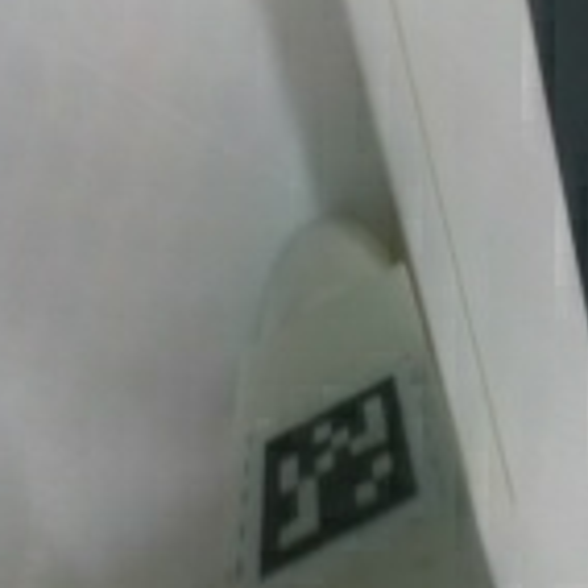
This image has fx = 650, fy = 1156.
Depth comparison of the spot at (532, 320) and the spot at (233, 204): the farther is the spot at (233, 204).
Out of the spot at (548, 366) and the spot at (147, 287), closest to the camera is the spot at (548, 366).
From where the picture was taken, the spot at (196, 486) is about 0.153 m away.
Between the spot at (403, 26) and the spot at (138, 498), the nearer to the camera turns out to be the spot at (403, 26).
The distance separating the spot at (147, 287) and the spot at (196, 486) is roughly 0.029 m.
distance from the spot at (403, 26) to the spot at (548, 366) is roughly 0.046 m
